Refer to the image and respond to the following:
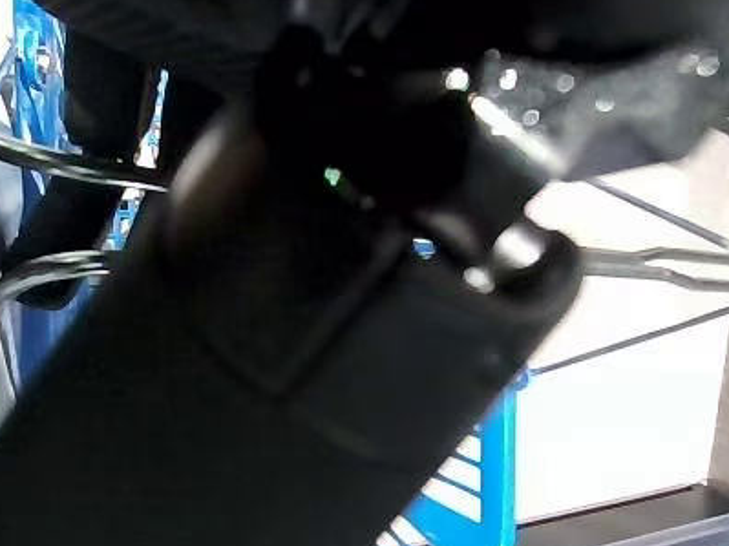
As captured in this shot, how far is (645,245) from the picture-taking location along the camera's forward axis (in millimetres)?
725

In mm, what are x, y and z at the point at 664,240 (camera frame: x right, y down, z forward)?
(378, -40, 740)

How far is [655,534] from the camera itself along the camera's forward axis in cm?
70.2

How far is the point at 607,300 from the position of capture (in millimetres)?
722

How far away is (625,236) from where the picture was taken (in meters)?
0.715

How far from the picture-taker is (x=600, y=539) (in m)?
0.723

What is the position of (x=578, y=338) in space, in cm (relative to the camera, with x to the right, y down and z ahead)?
(26.6, 8.4, 71.4)

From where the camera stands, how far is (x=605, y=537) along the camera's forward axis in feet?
2.389

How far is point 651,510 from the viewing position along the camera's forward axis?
79.6 cm

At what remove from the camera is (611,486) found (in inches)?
30.98

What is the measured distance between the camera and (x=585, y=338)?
28.34 inches

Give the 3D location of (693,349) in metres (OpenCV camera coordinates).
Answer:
(0.451, 0.108, 0.799)
